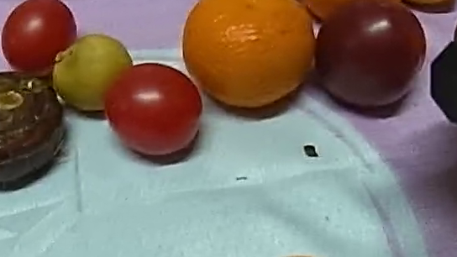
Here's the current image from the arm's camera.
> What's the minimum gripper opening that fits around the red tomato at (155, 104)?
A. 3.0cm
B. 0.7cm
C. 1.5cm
A
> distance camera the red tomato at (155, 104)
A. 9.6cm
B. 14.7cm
B
